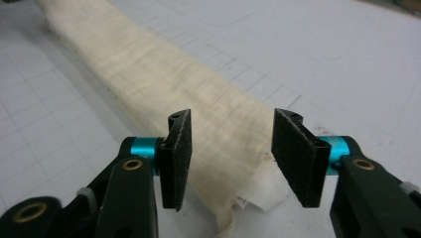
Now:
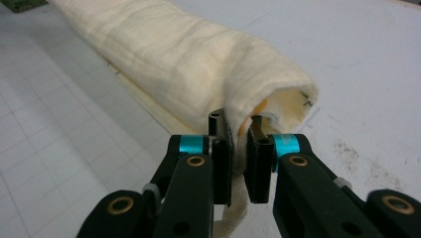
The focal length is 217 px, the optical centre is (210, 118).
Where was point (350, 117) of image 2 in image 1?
[330, 104]
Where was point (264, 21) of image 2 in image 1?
[252, 18]
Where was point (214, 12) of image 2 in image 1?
[205, 9]
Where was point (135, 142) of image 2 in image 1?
[120, 122]
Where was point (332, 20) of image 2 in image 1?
[316, 19]
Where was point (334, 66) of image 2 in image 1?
[316, 60]
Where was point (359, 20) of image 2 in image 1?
[342, 20]
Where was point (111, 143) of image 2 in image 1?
[96, 122]
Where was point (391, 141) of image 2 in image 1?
[367, 125]
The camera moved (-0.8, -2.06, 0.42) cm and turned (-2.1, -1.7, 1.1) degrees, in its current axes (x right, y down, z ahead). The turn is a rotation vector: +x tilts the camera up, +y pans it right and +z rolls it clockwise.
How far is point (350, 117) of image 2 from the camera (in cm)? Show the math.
Match in image 1: (330, 104)
Lens distortion: small
Corrected for the turn = (330, 104) rotated by (2.1, 1.7, -1.1) degrees = (339, 93)
Shift in y = 93 − 117 = -24 px
Pixels from centre = 93 − 118 = -25 px
Depth = (focal length × move down − pixels from centre × move ahead) ÷ shift = (217 × (-2.06) − (-25) × 0.42) ÷ (-24) = (-447.02 − (-10.5)) ÷ (-24) = -436.52 ÷ (-24) = 18.2 cm
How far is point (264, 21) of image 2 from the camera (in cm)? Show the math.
Match in image 1: (252, 18)
Lens distortion: small
Corrected for the turn = (252, 18) rotated by (2.1, 1.7, -1.1) degrees = (257, 7)
Shift in y = 7 − 21 = -14 px
Pixels from centre = 7 − 118 = -111 px
Depth = (focal length × move down − pixels from centre × move ahead) ÷ shift = (217 × (-2.06) − (-111) × 0.42) ÷ (-14) = (-447.02 − (-46.62)) ÷ (-14) = -400.4 ÷ (-14) = 28.6 cm
